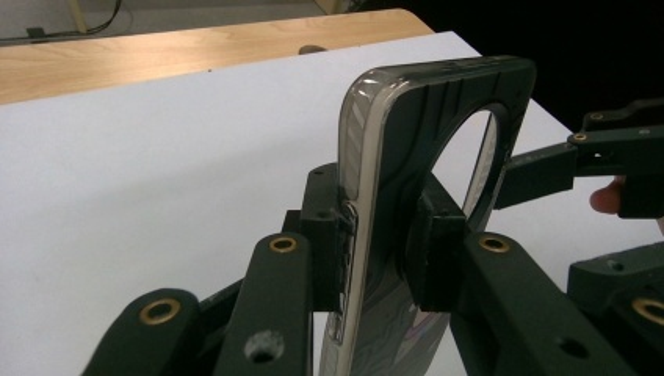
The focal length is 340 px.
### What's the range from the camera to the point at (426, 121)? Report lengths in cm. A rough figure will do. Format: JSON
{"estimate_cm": 8}

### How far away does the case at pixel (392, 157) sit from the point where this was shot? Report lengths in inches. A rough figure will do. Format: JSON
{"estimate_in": 3}

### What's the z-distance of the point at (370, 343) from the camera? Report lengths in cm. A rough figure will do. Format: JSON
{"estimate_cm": 10}

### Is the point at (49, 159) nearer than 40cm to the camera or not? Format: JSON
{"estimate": true}

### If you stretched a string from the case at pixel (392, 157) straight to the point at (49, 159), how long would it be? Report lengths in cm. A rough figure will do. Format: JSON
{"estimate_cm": 28}

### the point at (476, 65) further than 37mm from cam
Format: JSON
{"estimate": true}

